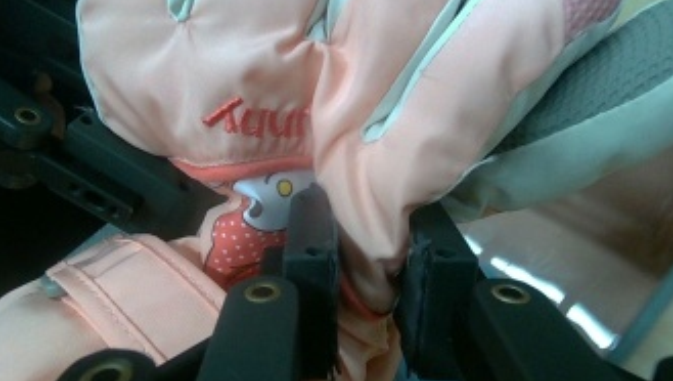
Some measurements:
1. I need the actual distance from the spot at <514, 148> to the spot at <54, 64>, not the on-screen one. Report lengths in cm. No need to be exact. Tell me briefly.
They're about 13 cm apart.
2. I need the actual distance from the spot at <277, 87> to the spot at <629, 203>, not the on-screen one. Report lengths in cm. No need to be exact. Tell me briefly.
They're about 23 cm apart.
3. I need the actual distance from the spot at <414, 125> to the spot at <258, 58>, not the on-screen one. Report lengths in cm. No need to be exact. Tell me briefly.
They're about 3 cm apart.
